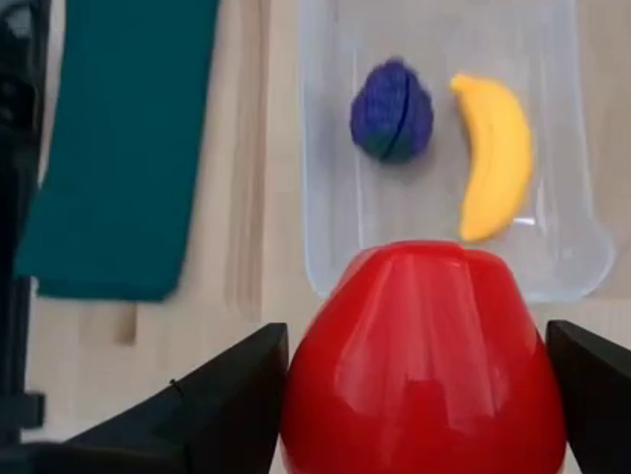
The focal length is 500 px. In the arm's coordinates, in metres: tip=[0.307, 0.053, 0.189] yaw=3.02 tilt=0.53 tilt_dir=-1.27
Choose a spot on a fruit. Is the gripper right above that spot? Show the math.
Fruit: at (422, 381)
Spot straight below the gripper: (417, 342)
Error right in the image ≈ 0.006 m
Error up in the image ≈ -0.004 m
Image right, in the arm's axes = (cos(yaw), sin(yaw)) = (cos(3.02), sin(3.02)) = (-0.993, 0.121)
Image up, in the arm's axes = (-sin(yaw), cos(yaw)) = (-0.121, -0.993)
Move = error right · image right + error up · image up = 0.006 · (-0.993, 0.121) + (-0.004) · (-0.121, -0.993) = (-0.005, 0.005) m
Goal = tip + move = (0.307, 0.053) + (-0.005, 0.005) = (0.302, 0.058) m
Length of the move = √((-0.005)² + 0.005²) = 0.007 m
Lined up (within 0.02 m)? 0.007 < 0.02, so yes
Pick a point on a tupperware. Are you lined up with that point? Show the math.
Tupperware: at (321, 224)
Spot straight below the gripper: (417, 342)
Error right in the image ≈ -0.089 m
Error up in the image ≈ 0.065 m
Image right, in the arm's axes = (cos(yaw), sin(yaw)) = (cos(3.02), sin(3.02)) = (-0.993, 0.121)
Image up, in the arm's axes = (-sin(yaw), cos(yaw)) = (-0.121, -0.993)
Move = error right · image right + error up · image up = -0.089 · (-0.993, 0.121) + 0.065 · (-0.121, -0.993) = (0.081, -0.075) m
Goal = tip + move = (0.307, 0.053) + (0.081, -0.075) = (0.388, -0.022) m
Length of the move = √(0.081² + (-0.075)²) = 0.110 m
Lined up (within 0.02 m)? 0.110 ≥ 0.02, so no
